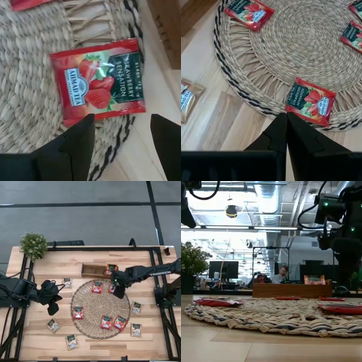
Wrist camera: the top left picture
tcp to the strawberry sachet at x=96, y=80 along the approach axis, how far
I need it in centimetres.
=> I'd say 3.9 cm.
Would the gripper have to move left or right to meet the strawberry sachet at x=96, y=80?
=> Left for the strawberry sachet at x=96, y=80.
